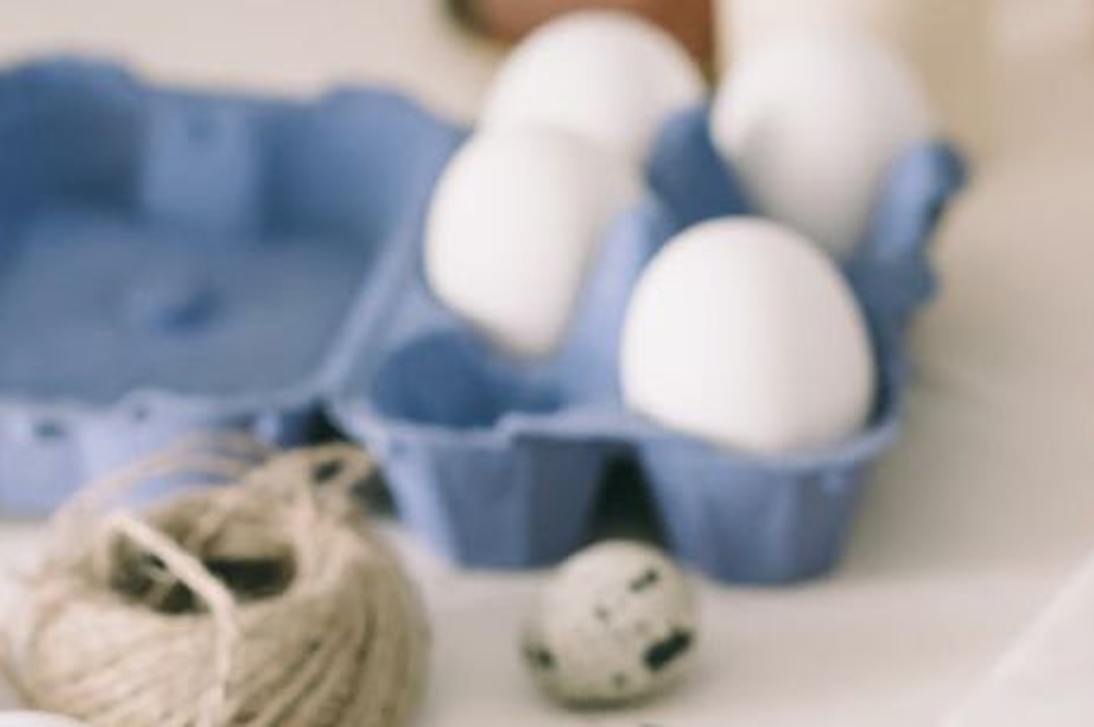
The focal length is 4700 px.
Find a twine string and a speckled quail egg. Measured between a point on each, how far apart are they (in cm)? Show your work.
Twine string: at (222, 616), depth ≈ 76.9 cm
Speckled quail egg: at (612, 626), depth ≈ 79.6 cm
Difference in the image plane ≈ 6.3 cm
Depth difference = 79.6 - 76.9 = 2.7 cm
Distance = √(difference in the image plane² + depth difference²) = √(6.3² + 2.7²) = 6.9 cm
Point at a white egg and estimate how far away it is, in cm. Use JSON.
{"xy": [747, 340], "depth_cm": 81.3}
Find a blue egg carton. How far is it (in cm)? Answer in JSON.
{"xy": [293, 324], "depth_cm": 91.2}
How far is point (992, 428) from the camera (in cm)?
88.7
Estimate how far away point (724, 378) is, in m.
0.81
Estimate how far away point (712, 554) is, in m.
0.84
